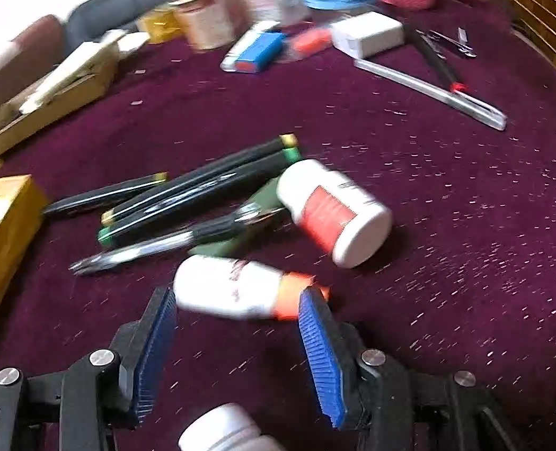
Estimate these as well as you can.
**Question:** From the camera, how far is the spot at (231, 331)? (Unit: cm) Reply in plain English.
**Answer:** Somewhere near 16 centimetres.

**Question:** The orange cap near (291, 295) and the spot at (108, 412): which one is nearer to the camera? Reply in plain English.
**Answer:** Should be the spot at (108, 412).

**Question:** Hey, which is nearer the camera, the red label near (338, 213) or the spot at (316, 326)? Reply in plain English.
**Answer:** Going with the spot at (316, 326).

